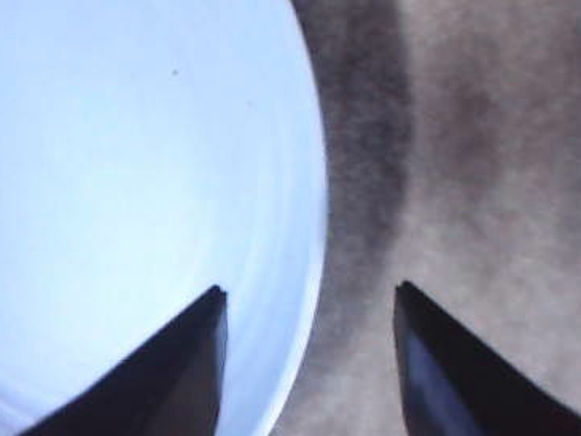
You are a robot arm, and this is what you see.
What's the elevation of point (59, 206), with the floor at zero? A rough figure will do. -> 0 inches
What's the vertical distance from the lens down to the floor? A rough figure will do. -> 6 inches
